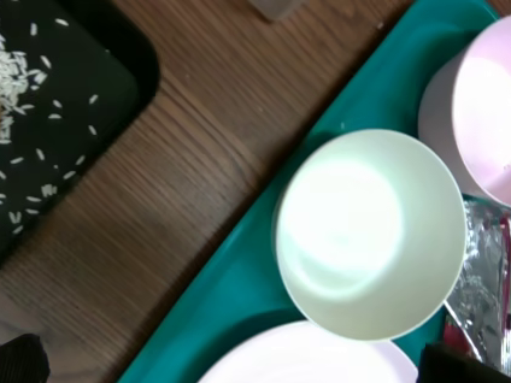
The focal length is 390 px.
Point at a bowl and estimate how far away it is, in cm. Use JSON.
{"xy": [370, 240], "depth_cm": 25.9}
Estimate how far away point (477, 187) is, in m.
0.231
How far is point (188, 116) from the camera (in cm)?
23.8
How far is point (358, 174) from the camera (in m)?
0.251
